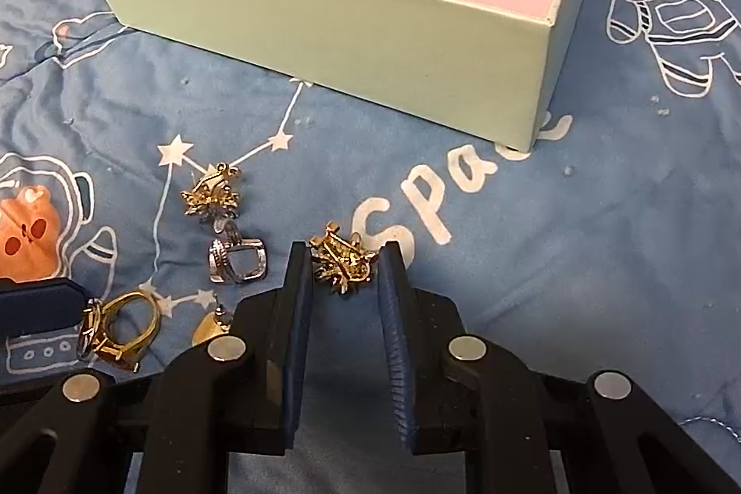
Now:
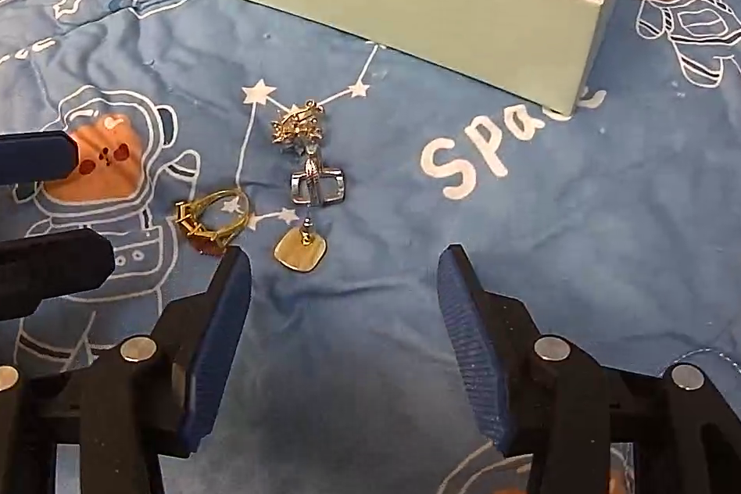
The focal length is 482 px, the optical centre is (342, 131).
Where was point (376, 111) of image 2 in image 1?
[301, 166]
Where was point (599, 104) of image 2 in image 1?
[564, 134]
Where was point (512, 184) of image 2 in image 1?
[458, 251]
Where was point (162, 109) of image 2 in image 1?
[79, 177]
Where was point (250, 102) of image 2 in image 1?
[166, 164]
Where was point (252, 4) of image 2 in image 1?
[173, 43]
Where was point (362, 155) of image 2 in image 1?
[285, 221]
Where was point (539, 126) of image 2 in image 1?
[491, 170]
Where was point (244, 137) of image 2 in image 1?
[159, 208]
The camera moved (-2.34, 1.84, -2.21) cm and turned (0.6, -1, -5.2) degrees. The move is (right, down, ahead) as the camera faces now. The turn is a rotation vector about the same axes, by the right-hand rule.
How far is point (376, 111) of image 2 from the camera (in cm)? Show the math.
Same point in image 1: (301, 166)
Lens distortion: small
With the camera's turn undone = (301, 166) rotated by (-0.6, 1, 5.2) degrees = (306, 168)
Disparity in x = 306 - 376 = -70 px
Pixels from centre = 306 - 342 = -36 px
Depth = (focal length × move right - pixels from centre × move ahead) / disparity = (482 × (-2.34) - (-36) × (-2.21)) / (-70) = (-1127.88 - 79.56) / (-70) = -1207.44 / (-70) = 17.2 cm
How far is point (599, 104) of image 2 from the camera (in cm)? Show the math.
Same point in image 1: (564, 134)
Lens distortion: too large to triangulate
Estimated depth ≈ 15.6 cm
